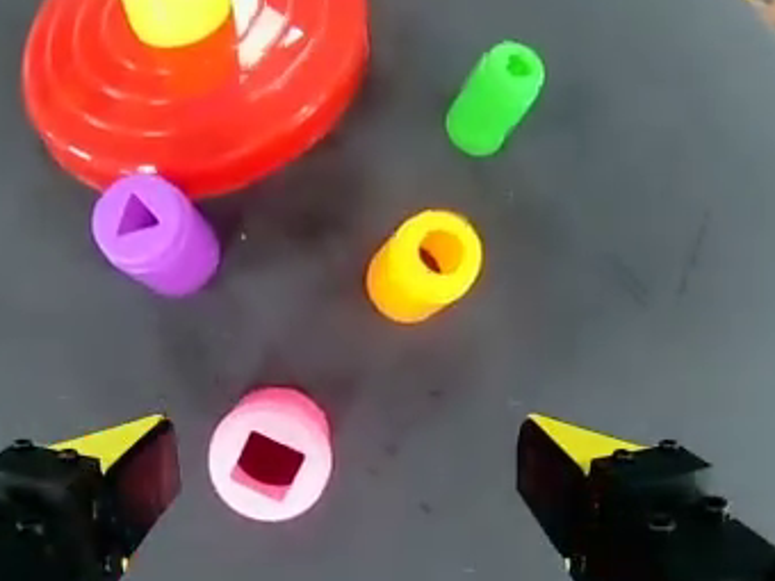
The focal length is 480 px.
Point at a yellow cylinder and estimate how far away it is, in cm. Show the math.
Position in the image: (427, 242)
Edge pixels: (392, 234), (458, 300)
Size in pixels = √((458 - 392)² + (300 - 234)²) = 93 px
True size ≈ 2.8 cm
Distance = focal length · true size / size in pixels = 480 · 2.8 / 93 = 14.5 cm
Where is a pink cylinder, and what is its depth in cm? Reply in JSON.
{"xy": [270, 459], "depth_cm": 12.4}
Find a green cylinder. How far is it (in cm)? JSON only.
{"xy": [502, 87], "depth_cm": 16.4}
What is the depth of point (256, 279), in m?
0.189
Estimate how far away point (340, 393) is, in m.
0.183
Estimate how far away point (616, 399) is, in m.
0.196
